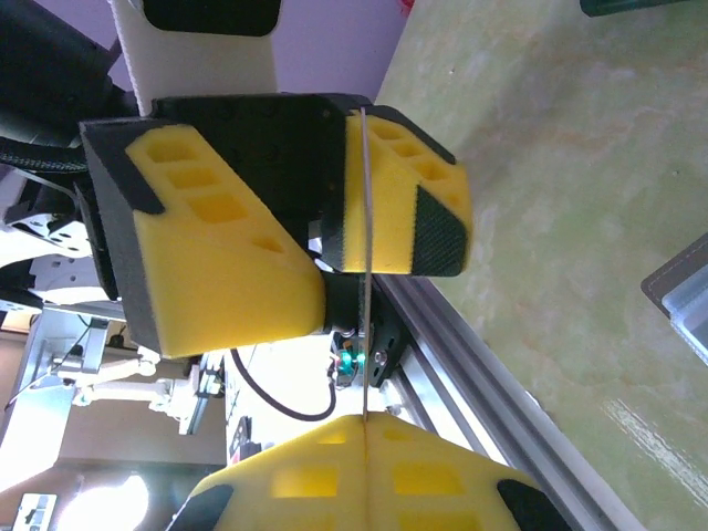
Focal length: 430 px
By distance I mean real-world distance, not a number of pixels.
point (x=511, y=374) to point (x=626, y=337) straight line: 8.1 centimeters
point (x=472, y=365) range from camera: 31.8 centimeters
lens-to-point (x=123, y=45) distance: 13.1 centimeters
